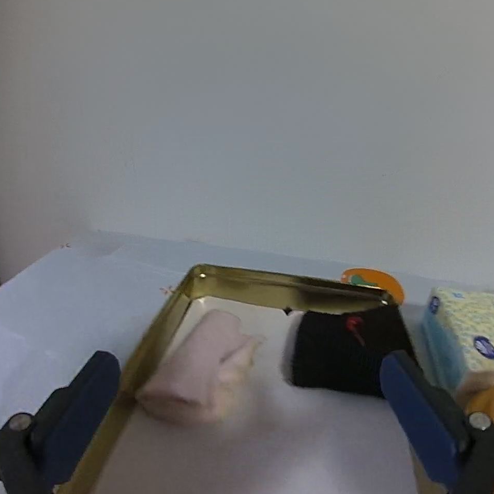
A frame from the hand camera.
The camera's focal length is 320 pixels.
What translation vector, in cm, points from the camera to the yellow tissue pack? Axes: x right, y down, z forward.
(19.6, 6.4, 21.2)
